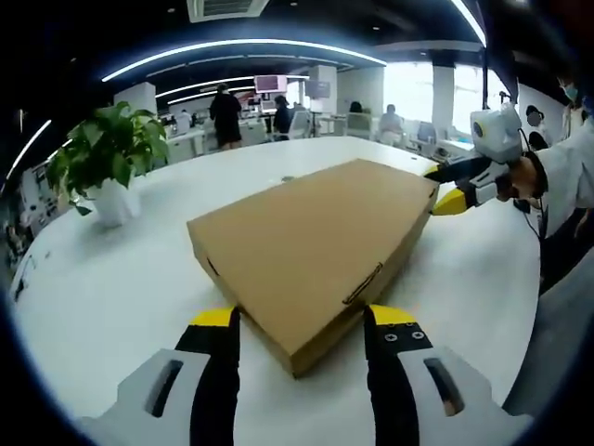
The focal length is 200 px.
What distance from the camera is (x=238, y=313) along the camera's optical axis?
0.102m

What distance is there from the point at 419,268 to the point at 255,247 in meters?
0.218

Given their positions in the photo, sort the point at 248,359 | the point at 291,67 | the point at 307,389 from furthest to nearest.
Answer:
the point at 291,67 > the point at 248,359 > the point at 307,389

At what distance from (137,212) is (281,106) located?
2713 mm

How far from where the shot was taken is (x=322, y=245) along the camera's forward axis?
0.134 m

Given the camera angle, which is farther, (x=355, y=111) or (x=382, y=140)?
(x=382, y=140)

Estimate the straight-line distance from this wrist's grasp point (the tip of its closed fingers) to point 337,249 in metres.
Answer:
0.041

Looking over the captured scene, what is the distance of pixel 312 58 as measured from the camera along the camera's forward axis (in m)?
4.189

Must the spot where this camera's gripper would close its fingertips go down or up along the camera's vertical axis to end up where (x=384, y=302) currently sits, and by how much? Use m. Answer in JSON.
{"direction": "down", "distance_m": 0.038}

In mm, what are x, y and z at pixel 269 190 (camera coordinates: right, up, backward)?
(-36, 32, -203)

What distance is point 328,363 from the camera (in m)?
0.138

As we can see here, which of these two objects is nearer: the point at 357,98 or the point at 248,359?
the point at 248,359

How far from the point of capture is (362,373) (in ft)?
0.415

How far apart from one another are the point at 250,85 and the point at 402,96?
4.803 meters

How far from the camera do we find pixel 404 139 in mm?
3465

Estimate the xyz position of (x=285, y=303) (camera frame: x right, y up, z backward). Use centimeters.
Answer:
(-1.0, -4.2, -9.5)

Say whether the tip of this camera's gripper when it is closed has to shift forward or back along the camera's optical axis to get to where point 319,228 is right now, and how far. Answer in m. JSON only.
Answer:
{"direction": "forward", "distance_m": 0.026}

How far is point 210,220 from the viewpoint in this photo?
0.523 feet

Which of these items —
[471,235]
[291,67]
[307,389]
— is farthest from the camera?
[291,67]

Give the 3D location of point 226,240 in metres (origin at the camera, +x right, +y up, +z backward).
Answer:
(-0.057, -0.014, -0.137)

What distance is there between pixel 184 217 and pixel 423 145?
460.9 centimetres

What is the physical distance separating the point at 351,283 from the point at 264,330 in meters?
0.054

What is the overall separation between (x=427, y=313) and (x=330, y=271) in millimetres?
150

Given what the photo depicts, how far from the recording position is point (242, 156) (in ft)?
2.487

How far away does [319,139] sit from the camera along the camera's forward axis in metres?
1.042

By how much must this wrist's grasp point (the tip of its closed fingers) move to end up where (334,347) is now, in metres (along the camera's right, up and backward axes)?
(0.030, -0.064, -0.027)

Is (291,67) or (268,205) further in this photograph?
(291,67)
